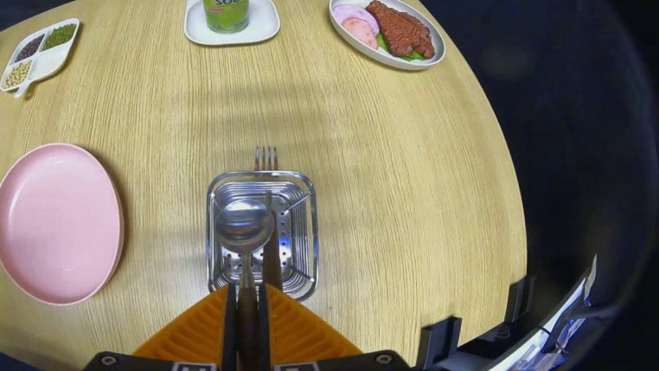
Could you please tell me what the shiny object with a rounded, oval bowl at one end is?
It is a metal spoon.
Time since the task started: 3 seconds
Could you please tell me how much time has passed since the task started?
3 seconds have passed since the task started.
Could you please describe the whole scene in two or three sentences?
A gripper with orange fingers reaches over a light wooden surface towards a metal basket with cutlery in and around it. A pink plate sits to the left, and a divided dish, a green container on a white tray and a plate of food are towards the back. The area beyond the surface on the right is dark.
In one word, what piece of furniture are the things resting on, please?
Table.
Camera-to-pink plate located at (56, 224) range, in inches?
8.2 inches
What depth does the camera see the point at (96, 229) at, in inches?
8.9 inches
